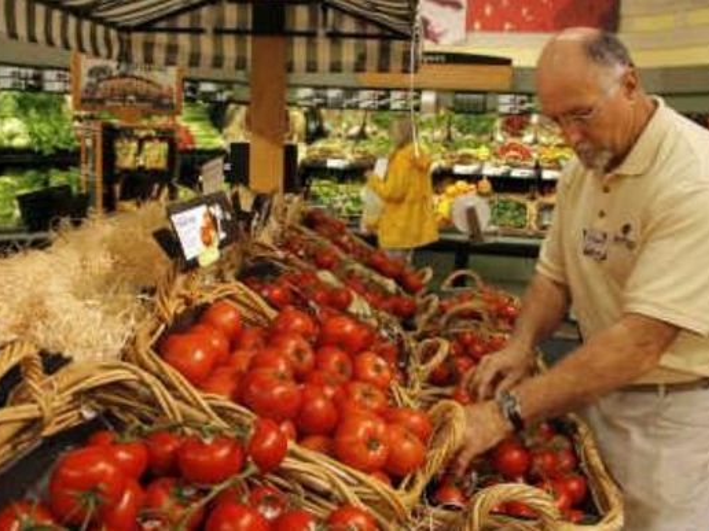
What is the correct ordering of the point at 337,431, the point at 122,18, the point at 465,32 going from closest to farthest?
the point at 337,431 → the point at 122,18 → the point at 465,32

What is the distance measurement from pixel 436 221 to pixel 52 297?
18.6 feet

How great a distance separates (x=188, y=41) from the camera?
4779 millimetres

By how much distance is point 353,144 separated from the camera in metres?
8.47

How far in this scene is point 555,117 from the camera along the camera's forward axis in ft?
6.63

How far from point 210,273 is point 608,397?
1206 mm

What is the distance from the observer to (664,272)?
1.90 metres

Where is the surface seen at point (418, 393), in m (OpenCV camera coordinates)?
(0.17, 0.35, 2.22)

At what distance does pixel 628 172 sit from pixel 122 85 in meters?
4.41

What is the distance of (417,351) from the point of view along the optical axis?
2.60 metres

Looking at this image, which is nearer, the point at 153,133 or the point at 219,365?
the point at 219,365

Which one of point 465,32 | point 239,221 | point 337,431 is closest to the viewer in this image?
point 337,431

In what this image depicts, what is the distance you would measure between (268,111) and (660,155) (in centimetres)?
231

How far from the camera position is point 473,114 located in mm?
8529

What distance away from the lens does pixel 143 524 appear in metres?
1.25

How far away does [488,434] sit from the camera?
6.25ft

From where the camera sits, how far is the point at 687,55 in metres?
7.89

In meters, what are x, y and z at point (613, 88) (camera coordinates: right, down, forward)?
(0.62, -0.42, 1.95)

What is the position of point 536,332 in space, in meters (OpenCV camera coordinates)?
(0.57, 0.21, 2.56)

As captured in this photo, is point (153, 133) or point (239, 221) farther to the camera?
point (153, 133)

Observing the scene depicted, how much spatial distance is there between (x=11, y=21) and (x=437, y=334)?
2.14 metres

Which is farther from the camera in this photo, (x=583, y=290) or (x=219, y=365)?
(x=583, y=290)

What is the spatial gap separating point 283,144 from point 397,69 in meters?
0.96
